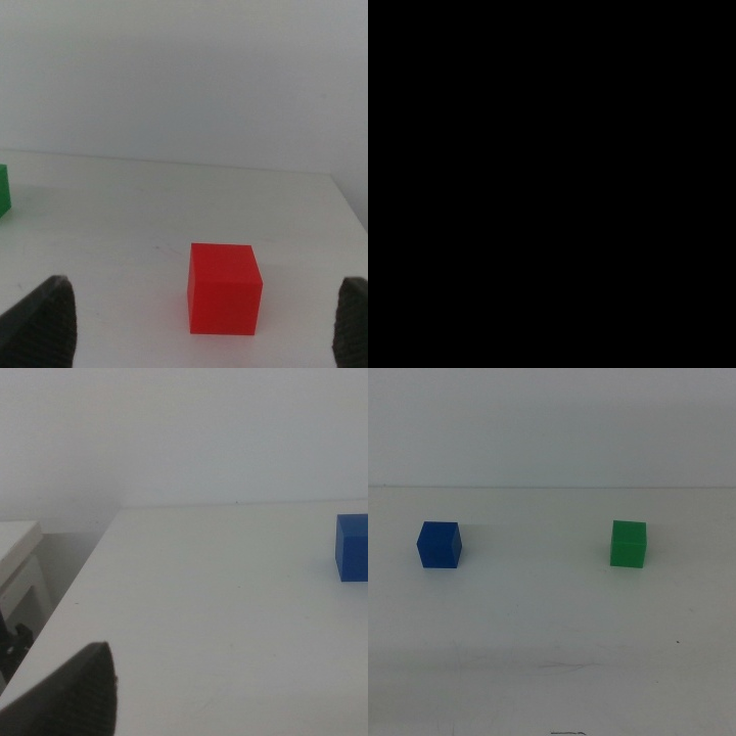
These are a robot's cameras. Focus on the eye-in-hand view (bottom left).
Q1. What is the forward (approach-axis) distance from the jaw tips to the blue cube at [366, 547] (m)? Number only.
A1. 0.315

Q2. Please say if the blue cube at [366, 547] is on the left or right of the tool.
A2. right

